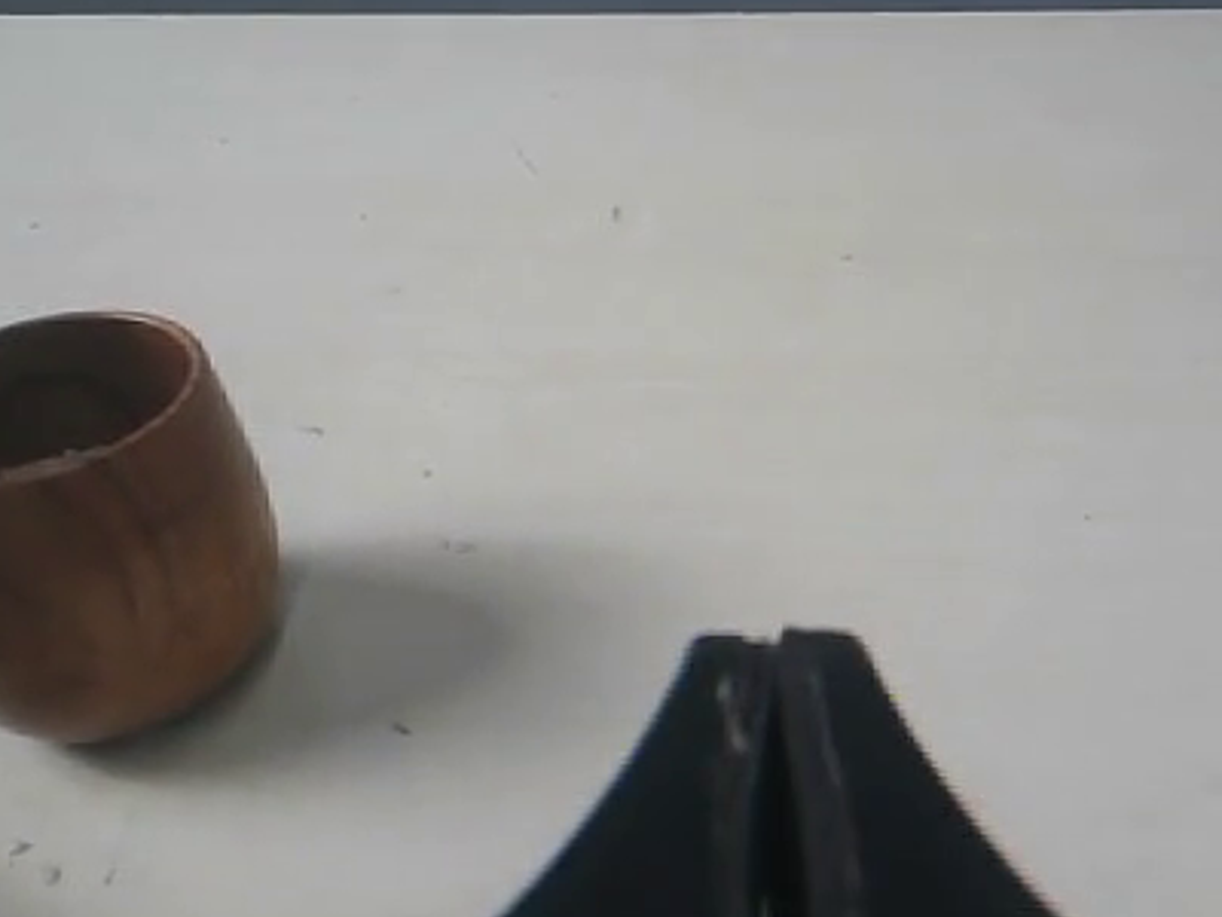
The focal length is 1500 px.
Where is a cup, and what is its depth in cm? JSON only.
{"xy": [74, 527], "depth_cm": 29.6}
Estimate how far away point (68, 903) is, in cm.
30.7
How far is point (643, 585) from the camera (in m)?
0.38
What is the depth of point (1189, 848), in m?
0.31
